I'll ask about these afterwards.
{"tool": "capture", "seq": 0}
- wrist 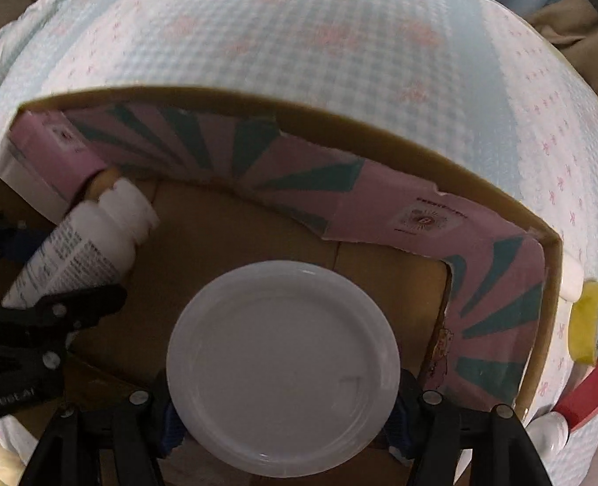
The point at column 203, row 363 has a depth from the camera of 7.4 centimetres.
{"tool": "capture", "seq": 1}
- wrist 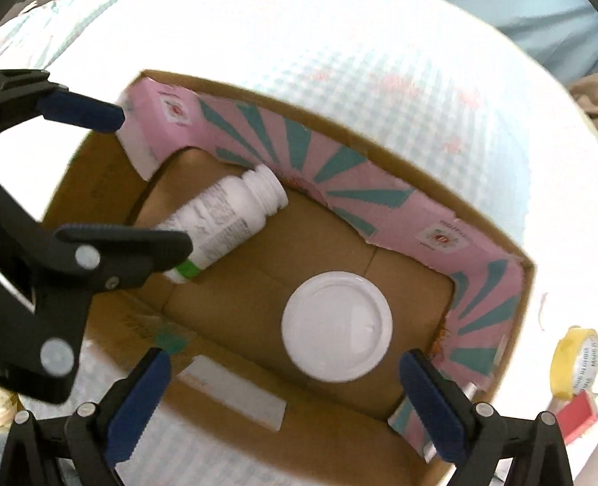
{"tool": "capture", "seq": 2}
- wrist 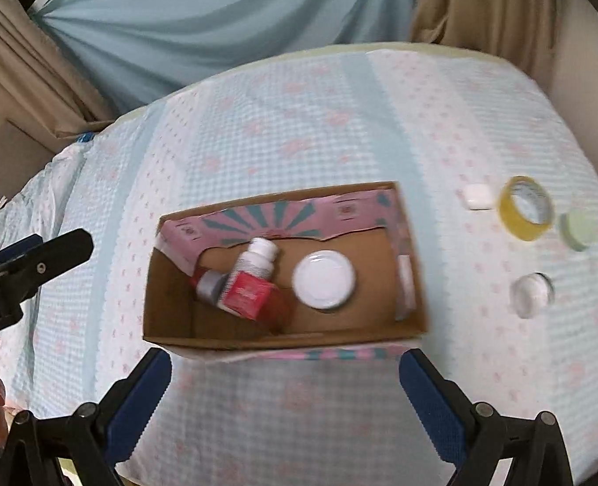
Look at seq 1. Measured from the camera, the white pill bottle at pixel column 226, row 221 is 18.3 centimetres away.
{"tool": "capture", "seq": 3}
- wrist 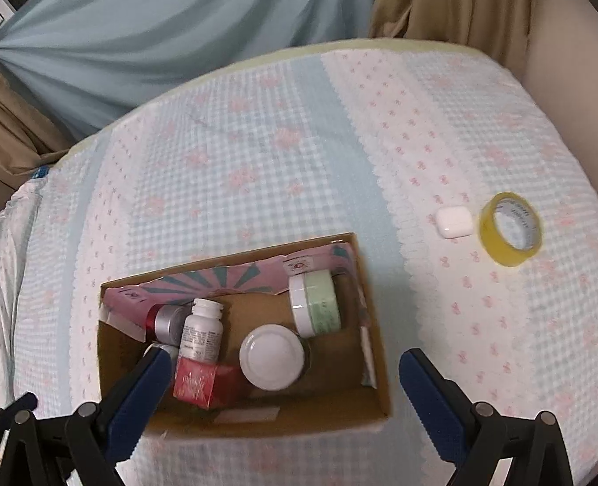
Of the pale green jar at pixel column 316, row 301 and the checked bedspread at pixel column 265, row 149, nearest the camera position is the pale green jar.
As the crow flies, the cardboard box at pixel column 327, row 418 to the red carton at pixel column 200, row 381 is 12.0 centimetres.
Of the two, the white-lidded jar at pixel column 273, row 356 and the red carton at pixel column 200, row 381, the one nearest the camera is the red carton.
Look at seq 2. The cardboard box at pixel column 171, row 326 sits 32.2 centimetres from the camera.
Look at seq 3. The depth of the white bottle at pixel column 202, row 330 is 29.0 centimetres.
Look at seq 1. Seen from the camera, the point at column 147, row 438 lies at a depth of 17.0 centimetres.
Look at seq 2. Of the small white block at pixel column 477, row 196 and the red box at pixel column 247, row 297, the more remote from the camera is the small white block.
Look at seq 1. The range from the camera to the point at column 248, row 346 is 19.7 centimetres.
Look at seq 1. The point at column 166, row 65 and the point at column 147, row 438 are 43.7 centimetres apart.
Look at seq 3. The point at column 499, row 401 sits 21.6 centimetres from the camera.
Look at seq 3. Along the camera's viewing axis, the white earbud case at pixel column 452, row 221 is 31.1 centimetres out.
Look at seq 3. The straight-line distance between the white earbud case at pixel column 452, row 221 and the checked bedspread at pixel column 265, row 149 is 30.3 centimetres.
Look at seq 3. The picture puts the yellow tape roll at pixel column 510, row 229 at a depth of 29.7 centimetres.
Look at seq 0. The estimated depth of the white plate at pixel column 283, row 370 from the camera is 7.6 centimetres.
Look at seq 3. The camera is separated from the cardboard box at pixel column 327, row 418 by 19.5 centimetres.
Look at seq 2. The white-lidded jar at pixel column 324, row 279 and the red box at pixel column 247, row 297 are 9.0 centimetres apart.
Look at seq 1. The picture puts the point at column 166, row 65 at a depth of 27.3 centimetres.
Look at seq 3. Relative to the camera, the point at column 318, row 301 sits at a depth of 26.0 centimetres.
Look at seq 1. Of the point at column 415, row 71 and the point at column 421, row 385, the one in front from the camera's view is the point at column 421, row 385.
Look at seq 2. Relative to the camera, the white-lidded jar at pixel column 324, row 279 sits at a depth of 30.2 centimetres.
